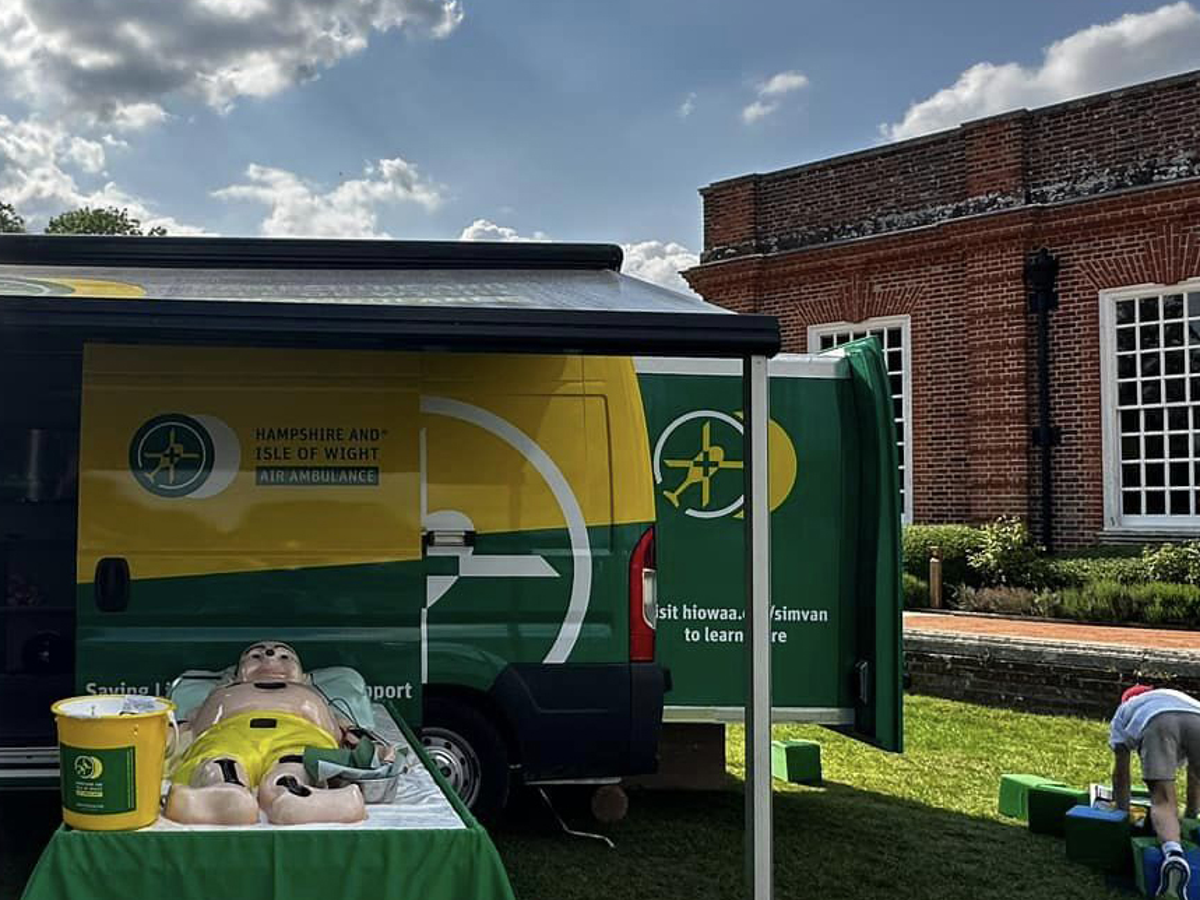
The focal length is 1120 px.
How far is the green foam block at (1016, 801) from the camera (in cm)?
582.0
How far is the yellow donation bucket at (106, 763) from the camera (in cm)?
271.3
